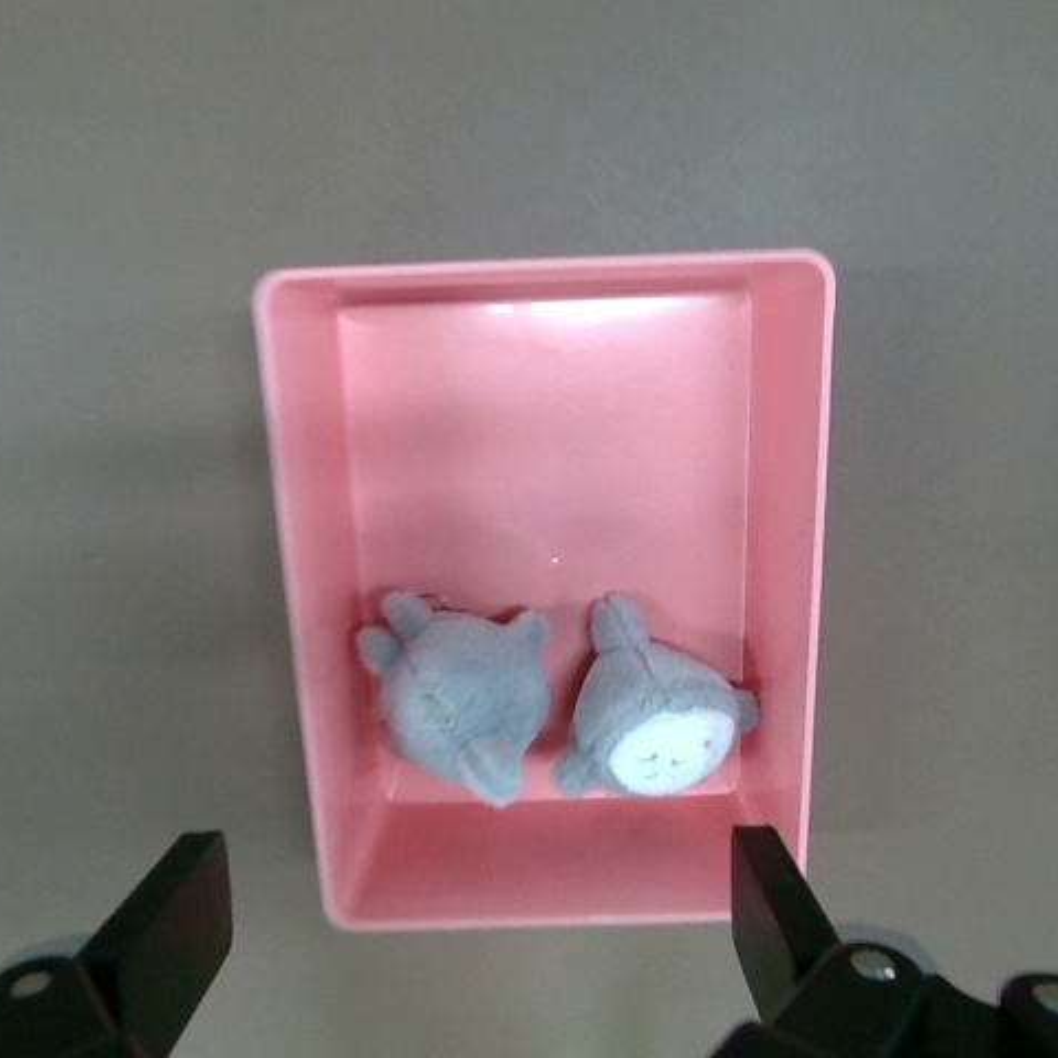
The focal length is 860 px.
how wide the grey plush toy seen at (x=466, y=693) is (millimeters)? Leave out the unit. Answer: 86
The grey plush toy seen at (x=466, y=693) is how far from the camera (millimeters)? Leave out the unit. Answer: 433
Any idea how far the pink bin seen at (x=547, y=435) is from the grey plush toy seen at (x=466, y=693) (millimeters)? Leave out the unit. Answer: 144
